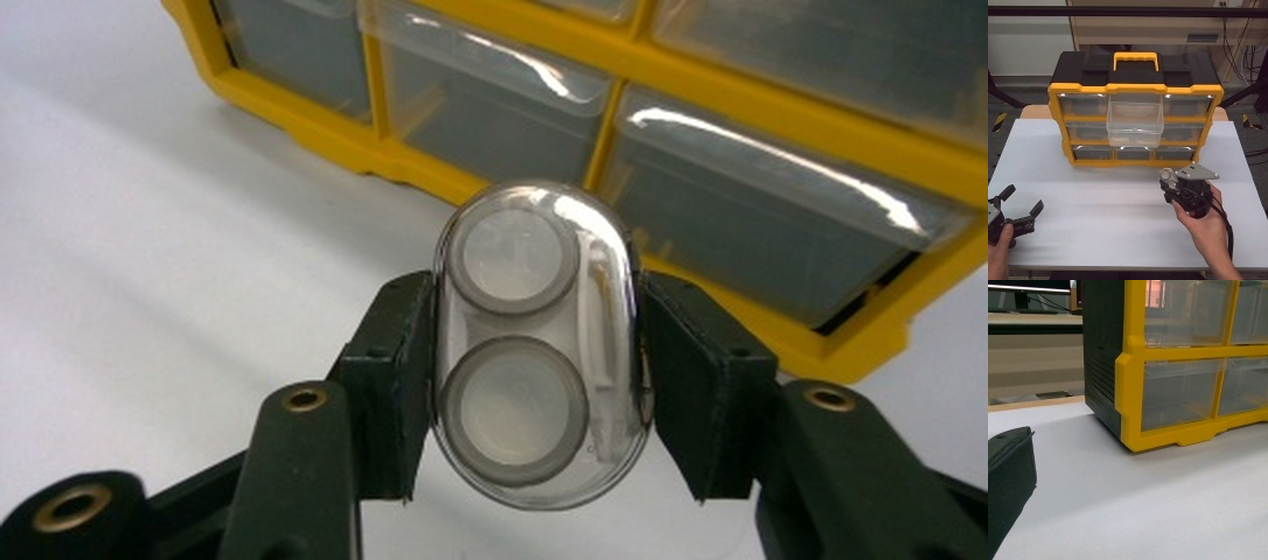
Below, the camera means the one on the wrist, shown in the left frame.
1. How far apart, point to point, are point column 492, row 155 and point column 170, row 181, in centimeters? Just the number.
18.4
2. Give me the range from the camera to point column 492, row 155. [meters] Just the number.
0.248
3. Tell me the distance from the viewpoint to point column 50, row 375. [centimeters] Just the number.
21.0
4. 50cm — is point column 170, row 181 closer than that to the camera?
Yes.
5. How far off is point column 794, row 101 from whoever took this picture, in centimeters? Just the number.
15.6
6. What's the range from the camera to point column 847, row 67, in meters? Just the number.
0.146
